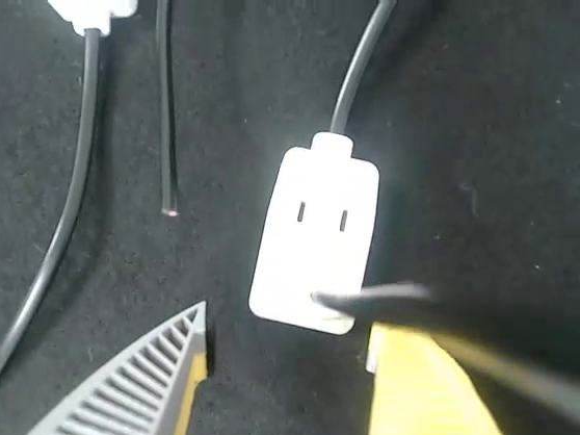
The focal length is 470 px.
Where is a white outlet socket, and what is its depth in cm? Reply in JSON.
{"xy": [315, 234], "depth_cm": 12.5}
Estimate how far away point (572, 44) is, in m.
0.15
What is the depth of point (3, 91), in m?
0.17
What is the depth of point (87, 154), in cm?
15.9
